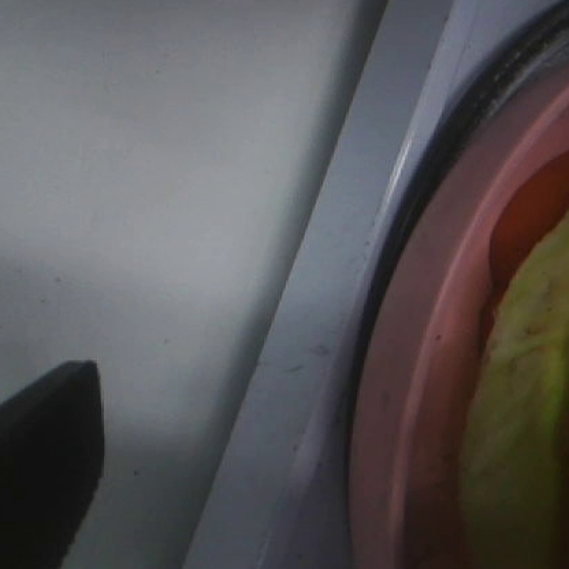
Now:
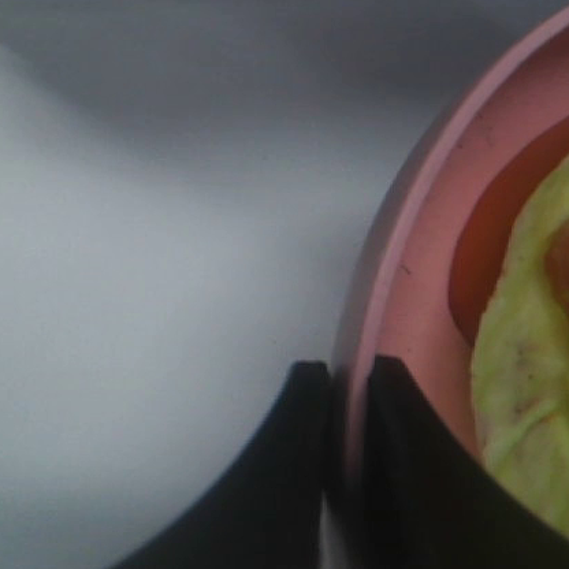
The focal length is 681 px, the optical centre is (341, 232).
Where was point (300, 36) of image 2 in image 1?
out of view
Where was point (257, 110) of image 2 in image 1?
out of view
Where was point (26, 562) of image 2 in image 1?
out of view
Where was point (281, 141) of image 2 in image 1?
out of view
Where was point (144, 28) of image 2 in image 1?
out of view
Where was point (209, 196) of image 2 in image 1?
out of view
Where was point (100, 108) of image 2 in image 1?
out of view
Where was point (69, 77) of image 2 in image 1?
out of view
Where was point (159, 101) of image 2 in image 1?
out of view
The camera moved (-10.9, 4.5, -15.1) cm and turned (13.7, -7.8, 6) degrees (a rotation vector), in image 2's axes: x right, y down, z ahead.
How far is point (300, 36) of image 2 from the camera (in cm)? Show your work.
Match in image 1: out of view, so can't triangulate
Estimated depth: about 29.2 cm
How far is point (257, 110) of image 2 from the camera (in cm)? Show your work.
Match in image 1: out of view, so can't triangulate
Estimated depth: about 27.8 cm
